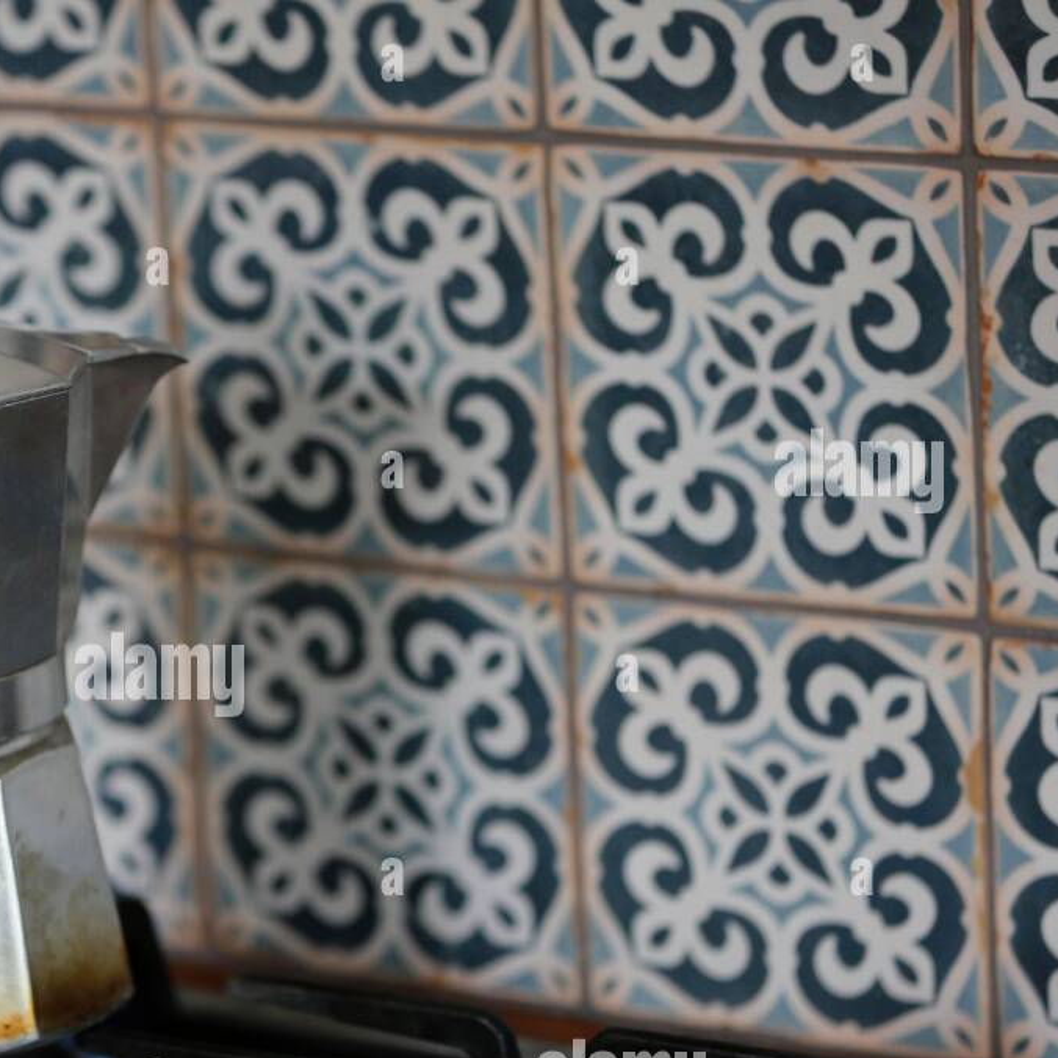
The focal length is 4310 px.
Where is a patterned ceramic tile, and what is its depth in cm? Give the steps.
Location: (784, 827)
Edges: (634, 603), (924, 1055)
Apparent size = sqrt((924 - 634)**2 + (1055 - 603)**2) = 537 px
Actual size ~ 14.8 cm
Depth = focal length * actual size / apparent size = 4310 * 14.8 / 537 = 118.8 cm
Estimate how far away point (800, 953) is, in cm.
119.4
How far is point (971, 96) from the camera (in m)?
1.108
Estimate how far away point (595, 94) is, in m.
1.159
